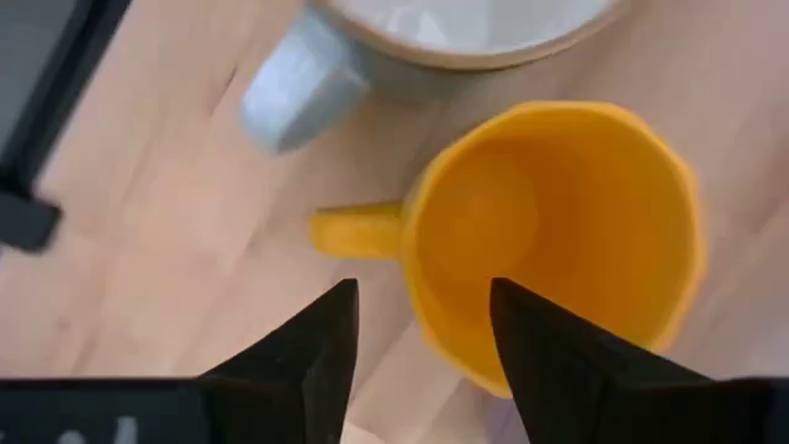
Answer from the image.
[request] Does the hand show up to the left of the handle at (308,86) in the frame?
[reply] No.
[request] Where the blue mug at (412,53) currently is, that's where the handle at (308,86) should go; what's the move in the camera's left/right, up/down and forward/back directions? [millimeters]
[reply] right: 24, up: 3 and back: 12
